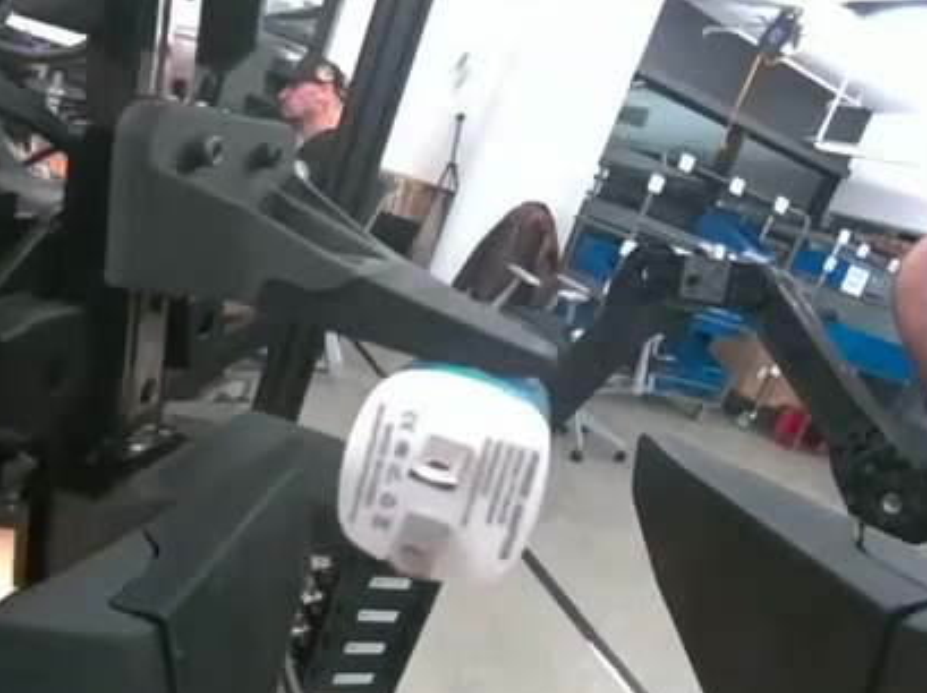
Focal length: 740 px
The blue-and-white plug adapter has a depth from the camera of 11.7 centimetres.
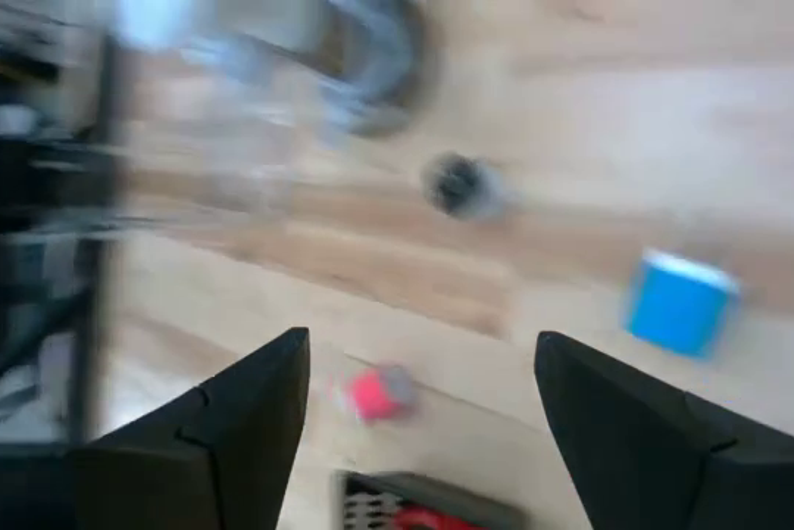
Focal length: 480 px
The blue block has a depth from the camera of 20.0 centimetres.
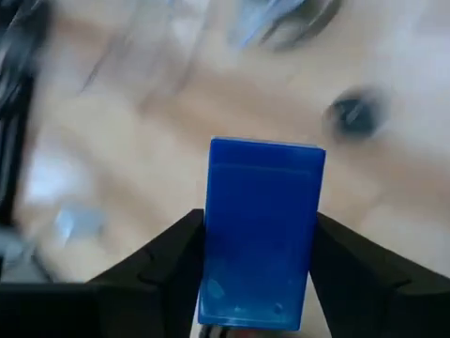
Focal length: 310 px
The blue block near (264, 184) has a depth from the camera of 9.1 centimetres.
